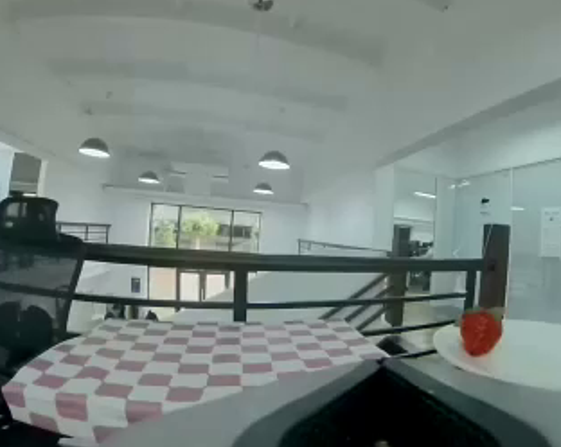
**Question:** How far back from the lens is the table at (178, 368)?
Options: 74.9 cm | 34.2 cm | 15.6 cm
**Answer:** 74.9 cm

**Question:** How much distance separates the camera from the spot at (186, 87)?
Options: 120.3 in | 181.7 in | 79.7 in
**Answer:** 181.7 in

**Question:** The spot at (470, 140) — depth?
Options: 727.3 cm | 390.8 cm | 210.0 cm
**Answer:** 390.8 cm

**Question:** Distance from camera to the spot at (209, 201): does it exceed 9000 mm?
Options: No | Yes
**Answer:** No

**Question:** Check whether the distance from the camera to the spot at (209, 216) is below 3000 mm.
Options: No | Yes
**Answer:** No

